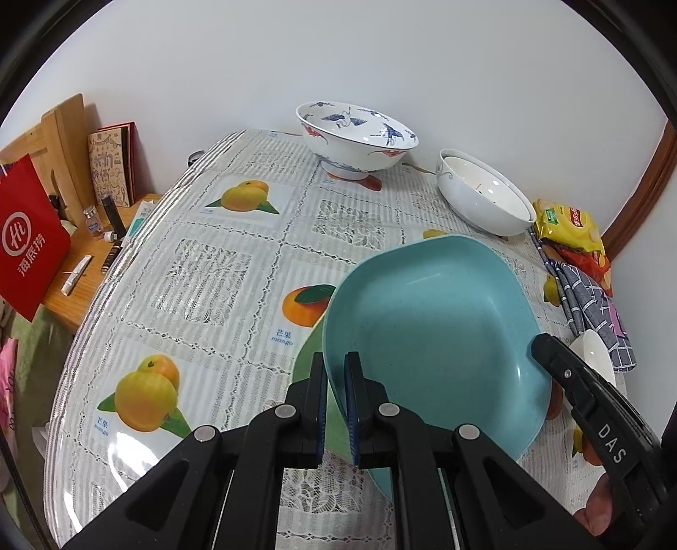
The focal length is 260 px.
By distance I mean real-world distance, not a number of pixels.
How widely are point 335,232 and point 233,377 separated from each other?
0.586 ft

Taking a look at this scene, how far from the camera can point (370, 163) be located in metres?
0.299

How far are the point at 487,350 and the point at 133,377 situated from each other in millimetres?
255

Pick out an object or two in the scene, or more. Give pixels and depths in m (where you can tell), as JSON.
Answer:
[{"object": "teal square plate", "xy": [427, 338], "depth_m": 0.144}, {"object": "table", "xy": [211, 270], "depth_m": 0.217}, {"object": "blue-and-white patterned bowl", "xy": [355, 136]}, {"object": "green plate", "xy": [306, 359]}, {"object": "red bag", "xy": [25, 241]}]

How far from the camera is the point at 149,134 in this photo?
1.287 ft

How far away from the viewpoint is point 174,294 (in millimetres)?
196

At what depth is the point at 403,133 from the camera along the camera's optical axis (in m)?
0.341

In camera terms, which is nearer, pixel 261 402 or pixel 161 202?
pixel 261 402

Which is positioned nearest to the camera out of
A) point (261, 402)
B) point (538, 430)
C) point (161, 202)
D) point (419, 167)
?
point (538, 430)

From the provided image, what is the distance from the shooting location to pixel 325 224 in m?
0.280

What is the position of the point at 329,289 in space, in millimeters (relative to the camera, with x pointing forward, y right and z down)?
(234, -4, -4)

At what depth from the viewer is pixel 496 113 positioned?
1.050 feet

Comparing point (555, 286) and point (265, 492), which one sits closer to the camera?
point (265, 492)

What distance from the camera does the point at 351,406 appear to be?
0.082 meters

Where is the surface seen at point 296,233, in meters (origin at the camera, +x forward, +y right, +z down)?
(0.263, -0.039, -0.063)

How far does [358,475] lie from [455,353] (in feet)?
0.349

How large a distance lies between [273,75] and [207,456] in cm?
50.9

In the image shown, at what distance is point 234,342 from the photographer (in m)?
0.187
